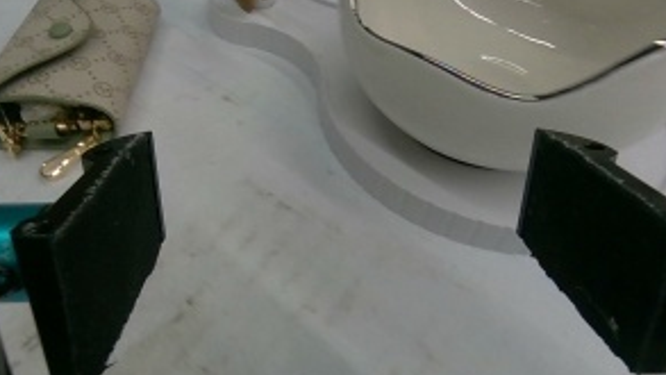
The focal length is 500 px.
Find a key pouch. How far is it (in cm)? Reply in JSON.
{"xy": [48, 101], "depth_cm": 20.5}
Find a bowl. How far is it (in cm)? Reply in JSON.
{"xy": [535, 23], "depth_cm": 22.9}
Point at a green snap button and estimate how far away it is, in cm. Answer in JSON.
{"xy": [60, 30], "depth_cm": 22.1}
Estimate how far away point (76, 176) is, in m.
0.208
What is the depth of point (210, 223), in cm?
19.6
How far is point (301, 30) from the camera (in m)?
0.268
